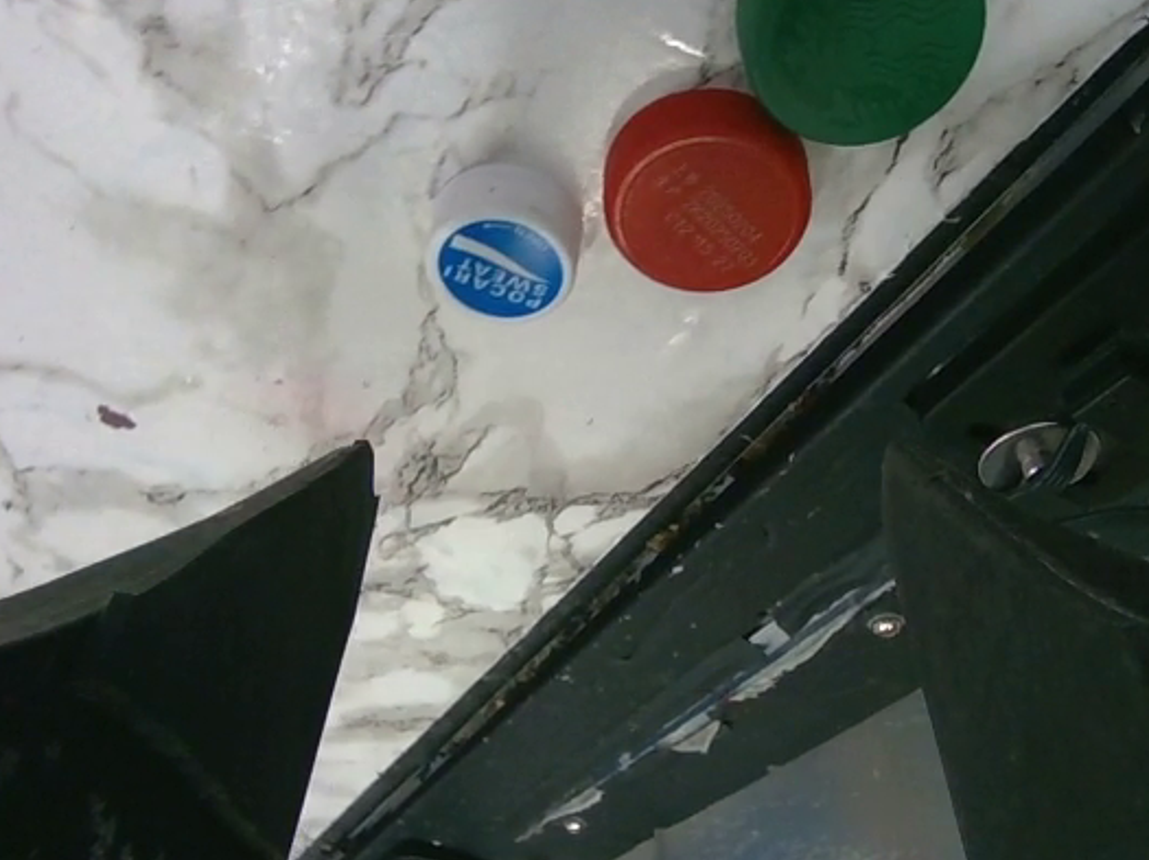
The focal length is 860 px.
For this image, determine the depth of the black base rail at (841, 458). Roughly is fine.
roughly 23 cm
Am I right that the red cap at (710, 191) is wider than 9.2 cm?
no
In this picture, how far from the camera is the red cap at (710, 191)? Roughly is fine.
roughly 16 cm
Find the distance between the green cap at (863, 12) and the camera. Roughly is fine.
roughly 14 cm
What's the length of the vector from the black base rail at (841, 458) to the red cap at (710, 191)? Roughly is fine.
roughly 10 cm
